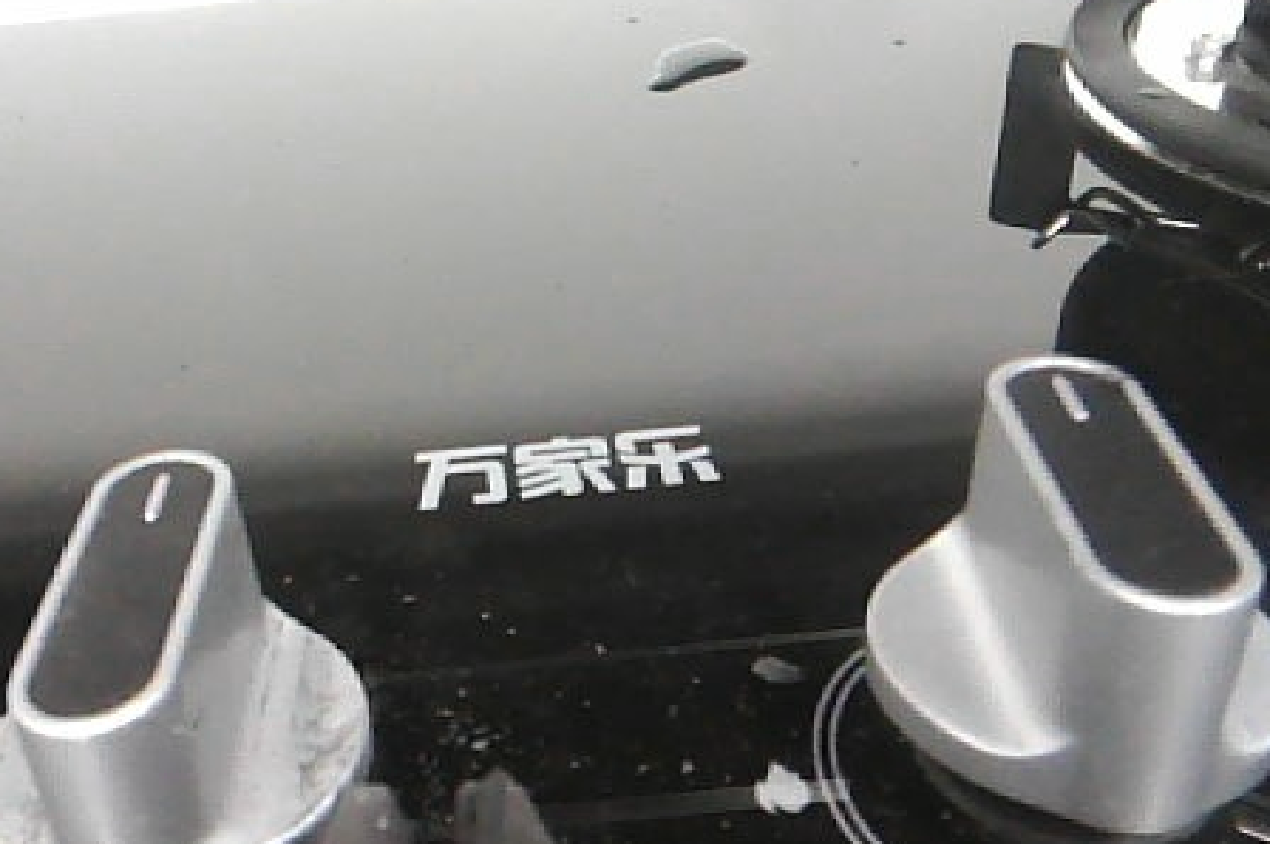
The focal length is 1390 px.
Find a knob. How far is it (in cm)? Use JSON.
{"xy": [177, 746], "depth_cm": 13.7}
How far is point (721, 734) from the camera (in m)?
0.173
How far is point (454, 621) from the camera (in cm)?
19.6
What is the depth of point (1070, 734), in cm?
14.2
